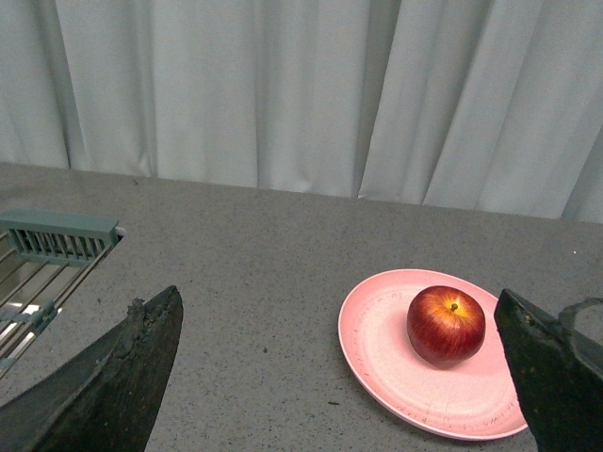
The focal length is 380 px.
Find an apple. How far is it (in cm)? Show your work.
Location: (445, 319)
Opposite edges: (423, 358), (465, 294)
Apparent size = sqrt((465 - 423)**2 + (358 - 294)**2) = 77 px
Real size ~ 8.3 cm
Distance from the camera = focal length * real size / apparent size = 380 * 8.3 / 77 = 41.0 cm
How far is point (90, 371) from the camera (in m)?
0.07
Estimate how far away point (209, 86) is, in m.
0.66
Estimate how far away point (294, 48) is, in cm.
61.3
